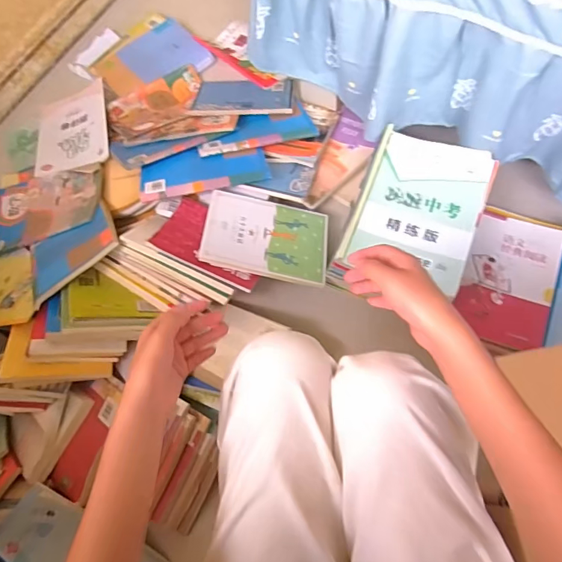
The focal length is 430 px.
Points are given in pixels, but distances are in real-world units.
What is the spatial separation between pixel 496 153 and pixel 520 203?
0.206 m

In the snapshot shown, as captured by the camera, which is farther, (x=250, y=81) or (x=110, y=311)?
(x=250, y=81)

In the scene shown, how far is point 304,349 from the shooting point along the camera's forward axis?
0.433m

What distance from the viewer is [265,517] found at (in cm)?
39.5

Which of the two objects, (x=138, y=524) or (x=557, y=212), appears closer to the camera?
(x=138, y=524)

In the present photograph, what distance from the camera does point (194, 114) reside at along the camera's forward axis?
40.24 inches

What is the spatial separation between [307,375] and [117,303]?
47.2 centimetres

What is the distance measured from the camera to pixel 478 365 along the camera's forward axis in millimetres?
341

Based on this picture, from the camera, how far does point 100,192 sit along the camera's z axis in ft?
3.165

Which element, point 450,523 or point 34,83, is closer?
point 450,523

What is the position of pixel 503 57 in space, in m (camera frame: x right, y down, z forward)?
(0.339, -0.341, 0.661)

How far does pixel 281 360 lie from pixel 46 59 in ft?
3.928

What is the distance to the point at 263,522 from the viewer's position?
394 millimetres

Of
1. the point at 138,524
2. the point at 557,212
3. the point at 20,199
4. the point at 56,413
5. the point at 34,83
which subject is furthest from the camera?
the point at 34,83

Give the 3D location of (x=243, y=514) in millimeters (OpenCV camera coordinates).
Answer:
(-35, 216, 399)

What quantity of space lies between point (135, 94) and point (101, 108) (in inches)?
3.58

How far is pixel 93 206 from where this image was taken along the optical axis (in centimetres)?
95.3

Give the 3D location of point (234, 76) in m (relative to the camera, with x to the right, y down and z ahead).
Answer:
(-0.118, -0.524, 1.113)

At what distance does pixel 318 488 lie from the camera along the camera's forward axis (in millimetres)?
409

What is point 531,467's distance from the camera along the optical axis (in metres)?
0.312

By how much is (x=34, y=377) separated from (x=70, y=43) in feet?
3.251

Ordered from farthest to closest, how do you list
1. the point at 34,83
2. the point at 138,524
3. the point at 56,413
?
the point at 34,83, the point at 56,413, the point at 138,524

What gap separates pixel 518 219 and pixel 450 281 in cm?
26.9
